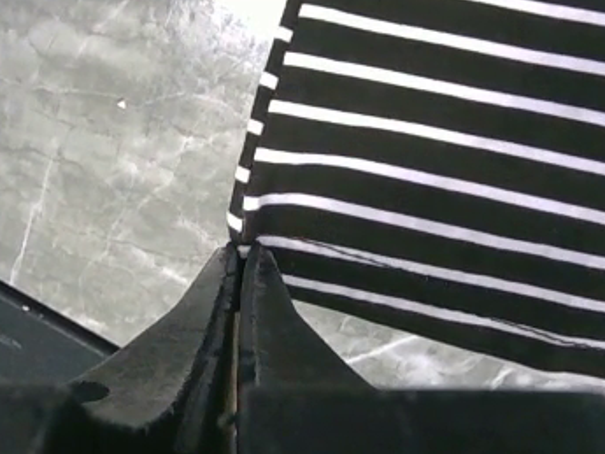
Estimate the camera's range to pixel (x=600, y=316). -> Looks like 17.6 cm.
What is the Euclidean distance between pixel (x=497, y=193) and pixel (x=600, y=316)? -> 4.1 cm
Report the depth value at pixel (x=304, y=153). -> Its depth is about 17.6 cm.
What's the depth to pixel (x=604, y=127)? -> I'd estimate 15.7 cm.
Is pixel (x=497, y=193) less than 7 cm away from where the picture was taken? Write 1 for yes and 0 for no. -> 0
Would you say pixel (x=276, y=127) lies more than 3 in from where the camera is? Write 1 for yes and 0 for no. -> 1
